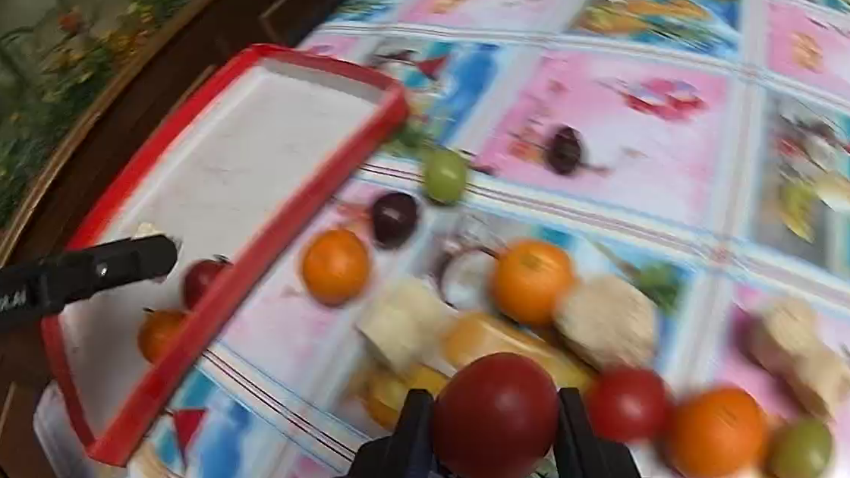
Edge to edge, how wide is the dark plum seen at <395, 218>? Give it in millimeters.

25

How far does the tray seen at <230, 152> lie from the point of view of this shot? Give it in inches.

12.0

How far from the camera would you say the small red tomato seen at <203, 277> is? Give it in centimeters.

21.7

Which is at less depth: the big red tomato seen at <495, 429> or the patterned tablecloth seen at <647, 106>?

big red tomato

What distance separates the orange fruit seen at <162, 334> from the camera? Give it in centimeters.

20.2

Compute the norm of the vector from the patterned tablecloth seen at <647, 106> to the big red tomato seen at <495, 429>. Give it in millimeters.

214

